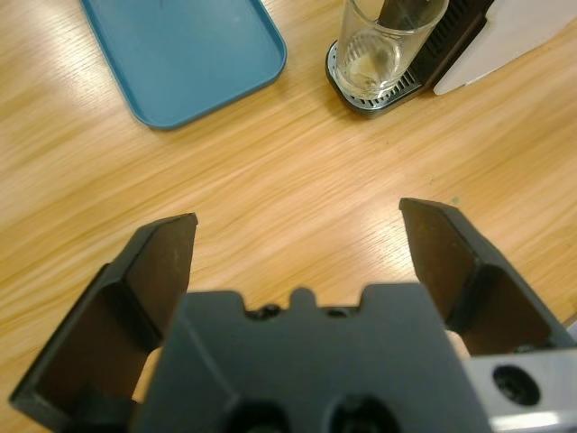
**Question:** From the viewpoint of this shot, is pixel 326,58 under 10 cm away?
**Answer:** No

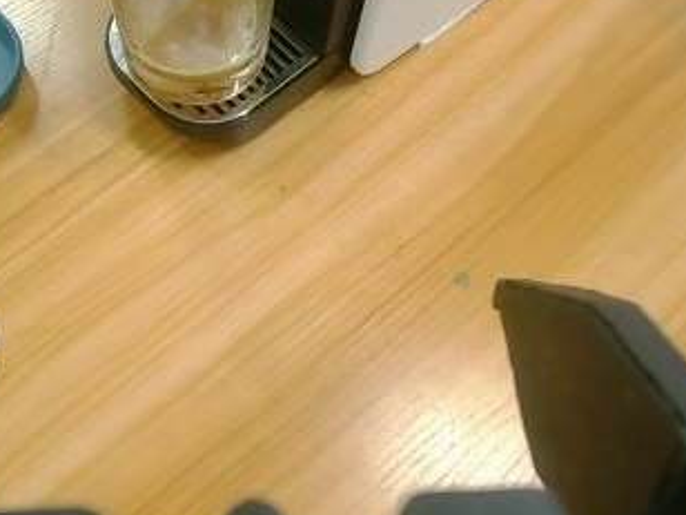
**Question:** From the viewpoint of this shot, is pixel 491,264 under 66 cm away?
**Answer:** Yes

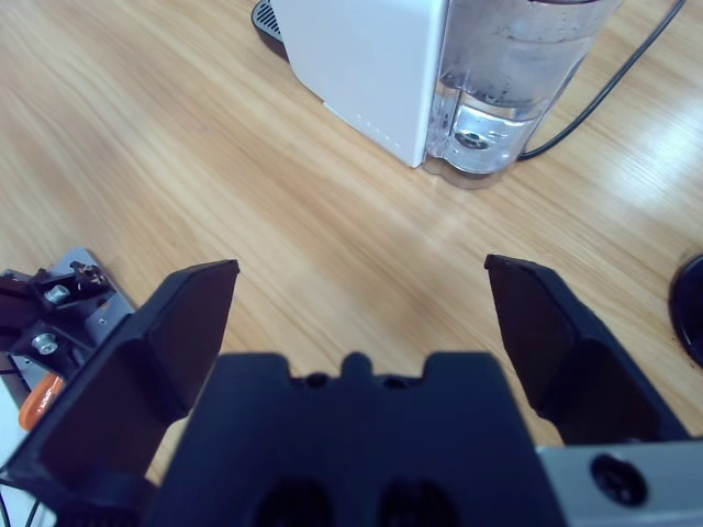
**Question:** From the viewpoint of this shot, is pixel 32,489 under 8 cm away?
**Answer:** Yes

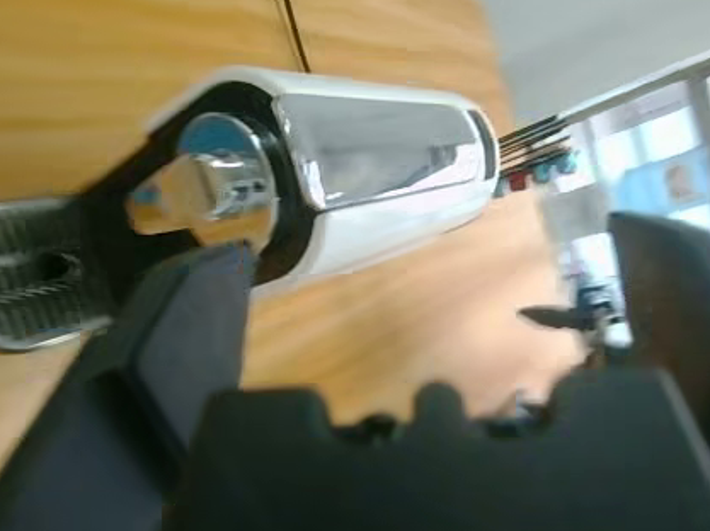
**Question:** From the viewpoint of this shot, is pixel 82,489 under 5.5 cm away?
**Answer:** No

